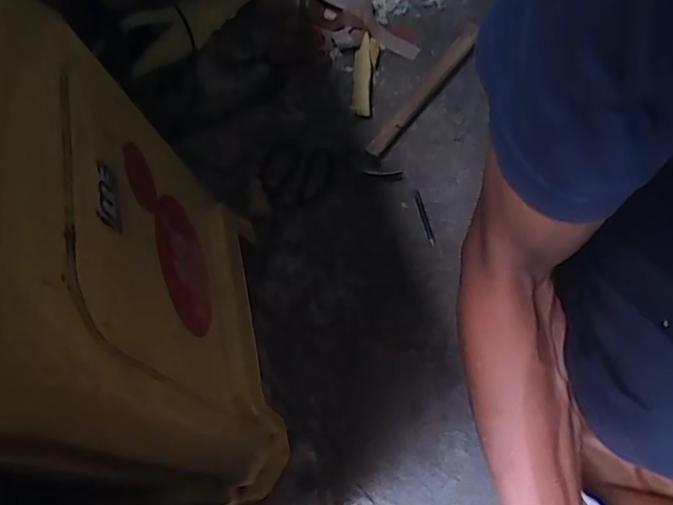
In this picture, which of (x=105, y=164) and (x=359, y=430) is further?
(x=359, y=430)

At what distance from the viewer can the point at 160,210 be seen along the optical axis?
1.356 ft

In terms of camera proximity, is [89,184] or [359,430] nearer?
[89,184]

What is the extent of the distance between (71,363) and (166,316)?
0.127 m

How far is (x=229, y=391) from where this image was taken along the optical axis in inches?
18.66

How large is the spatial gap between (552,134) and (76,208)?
9.84 inches

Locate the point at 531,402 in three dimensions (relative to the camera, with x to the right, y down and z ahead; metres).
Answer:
(0.125, 0.096, 0.347)

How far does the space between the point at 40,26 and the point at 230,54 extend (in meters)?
0.520

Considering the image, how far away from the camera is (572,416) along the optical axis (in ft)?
1.199

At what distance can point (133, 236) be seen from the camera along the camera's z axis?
345mm

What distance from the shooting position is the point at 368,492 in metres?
0.619

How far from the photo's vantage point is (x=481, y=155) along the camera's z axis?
0.763m

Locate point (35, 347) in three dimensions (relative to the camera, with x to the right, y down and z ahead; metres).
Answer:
(-0.132, 0.042, 0.236)

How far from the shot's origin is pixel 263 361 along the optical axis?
676mm

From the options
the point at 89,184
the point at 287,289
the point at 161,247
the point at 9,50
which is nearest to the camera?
the point at 9,50

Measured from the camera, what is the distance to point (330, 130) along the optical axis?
0.767m

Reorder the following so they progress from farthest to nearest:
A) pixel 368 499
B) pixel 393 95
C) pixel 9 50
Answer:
1. pixel 393 95
2. pixel 368 499
3. pixel 9 50

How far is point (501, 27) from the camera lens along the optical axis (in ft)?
0.962

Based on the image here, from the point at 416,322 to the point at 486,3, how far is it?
53.0cm

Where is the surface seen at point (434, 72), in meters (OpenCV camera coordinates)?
(0.145, -0.264, 0.794)

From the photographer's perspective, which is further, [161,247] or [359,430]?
[359,430]

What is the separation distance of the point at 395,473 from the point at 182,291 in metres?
0.357

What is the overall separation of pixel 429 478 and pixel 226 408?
0.934 feet
